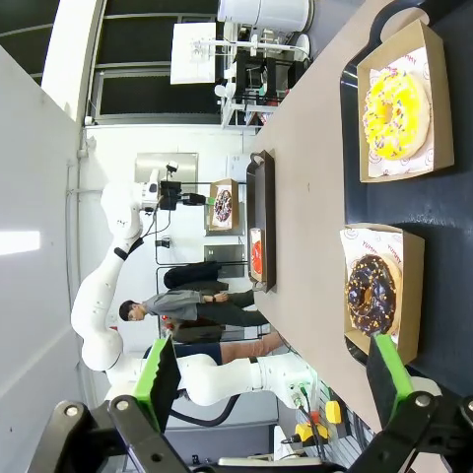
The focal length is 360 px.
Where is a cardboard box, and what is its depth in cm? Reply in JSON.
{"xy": [415, 36], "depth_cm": 28.2}
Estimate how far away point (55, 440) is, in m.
0.07
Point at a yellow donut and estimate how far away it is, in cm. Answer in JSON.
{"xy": [397, 105], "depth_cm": 30.6}
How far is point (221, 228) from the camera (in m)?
1.05
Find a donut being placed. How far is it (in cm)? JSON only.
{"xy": [225, 199], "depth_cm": 104.5}
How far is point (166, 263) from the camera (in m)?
4.19
